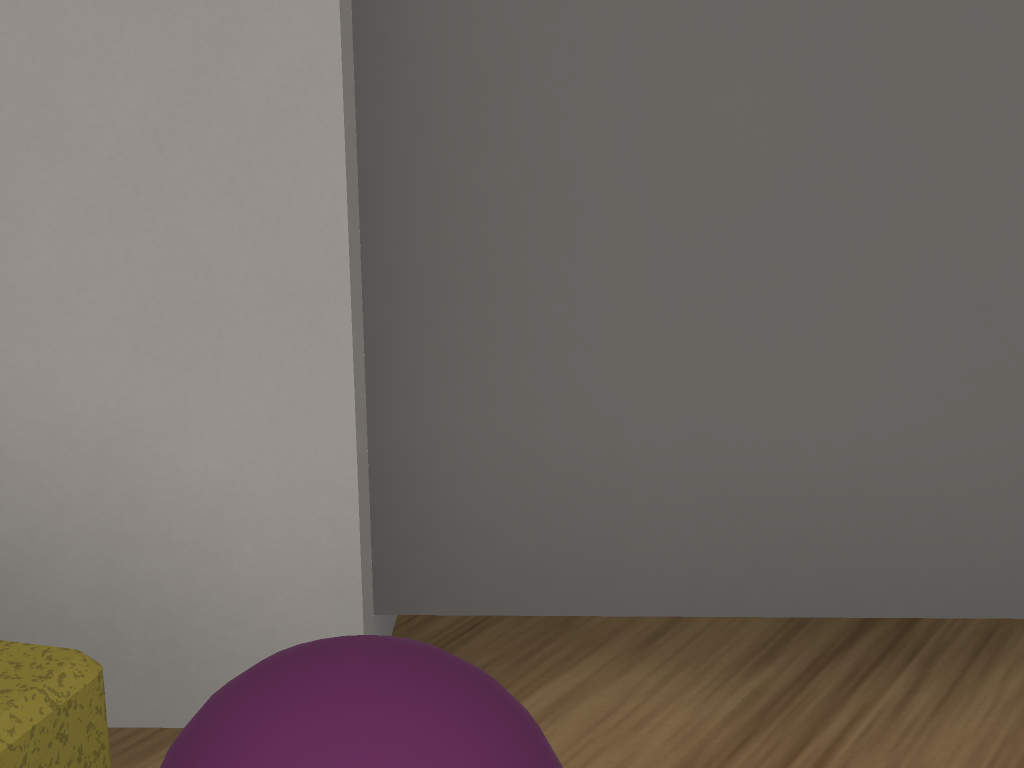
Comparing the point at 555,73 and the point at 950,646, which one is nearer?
the point at 555,73

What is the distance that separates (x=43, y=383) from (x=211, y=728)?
78 millimetres

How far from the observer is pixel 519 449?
0.202 meters

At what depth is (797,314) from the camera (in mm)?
196

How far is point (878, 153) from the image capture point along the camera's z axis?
7.48 inches

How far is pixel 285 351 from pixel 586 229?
0.144 ft

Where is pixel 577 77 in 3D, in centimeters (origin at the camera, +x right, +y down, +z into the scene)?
(0.9, -4.1, 18.9)

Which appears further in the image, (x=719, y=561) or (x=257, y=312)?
(x=719, y=561)

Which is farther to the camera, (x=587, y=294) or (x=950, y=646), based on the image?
(x=950, y=646)

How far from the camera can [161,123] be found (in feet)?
0.578

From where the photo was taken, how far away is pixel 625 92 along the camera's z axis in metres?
0.189

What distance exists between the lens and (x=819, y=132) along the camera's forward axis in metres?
0.190

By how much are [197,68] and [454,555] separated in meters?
0.077

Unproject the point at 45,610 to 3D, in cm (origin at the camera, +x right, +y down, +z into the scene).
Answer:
(-6.3, 3.1, 19.3)

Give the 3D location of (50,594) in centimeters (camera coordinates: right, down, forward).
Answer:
(-6.2, 2.8, 19.2)

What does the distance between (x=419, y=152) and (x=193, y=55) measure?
0.109 ft

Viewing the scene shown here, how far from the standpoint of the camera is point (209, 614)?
192 millimetres

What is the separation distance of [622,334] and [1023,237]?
0.055 metres

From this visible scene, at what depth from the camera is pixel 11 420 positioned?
18.6 cm

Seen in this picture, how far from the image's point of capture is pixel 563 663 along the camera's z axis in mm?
215

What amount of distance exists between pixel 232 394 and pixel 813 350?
79 mm
